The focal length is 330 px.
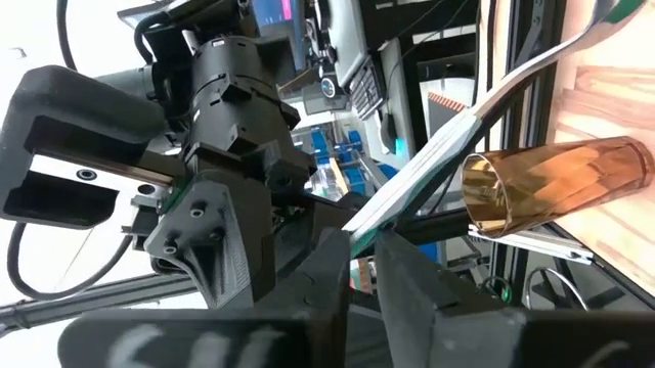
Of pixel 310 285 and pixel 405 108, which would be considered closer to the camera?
pixel 310 285

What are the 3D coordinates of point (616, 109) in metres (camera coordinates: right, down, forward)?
(0.293, -0.079, 0.336)

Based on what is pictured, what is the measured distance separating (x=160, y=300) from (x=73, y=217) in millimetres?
410

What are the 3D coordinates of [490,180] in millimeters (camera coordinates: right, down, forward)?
(164, -6, 338)

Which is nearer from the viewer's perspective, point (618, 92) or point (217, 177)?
point (217, 177)

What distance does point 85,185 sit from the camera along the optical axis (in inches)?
4.86

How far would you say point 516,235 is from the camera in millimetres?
466

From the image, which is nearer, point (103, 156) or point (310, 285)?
point (310, 285)

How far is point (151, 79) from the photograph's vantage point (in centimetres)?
19.6

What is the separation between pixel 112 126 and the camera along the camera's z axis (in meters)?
0.102

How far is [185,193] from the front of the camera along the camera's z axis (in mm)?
120

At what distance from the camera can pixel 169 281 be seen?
18.64 inches

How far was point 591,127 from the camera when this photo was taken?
1.213 ft

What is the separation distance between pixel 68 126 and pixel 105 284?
1.531 ft

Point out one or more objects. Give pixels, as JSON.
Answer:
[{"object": "amber glass", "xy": [553, 189]}]

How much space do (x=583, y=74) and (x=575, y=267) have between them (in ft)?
0.800

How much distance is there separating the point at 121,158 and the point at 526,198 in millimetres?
299

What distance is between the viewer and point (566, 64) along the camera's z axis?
15.10 inches
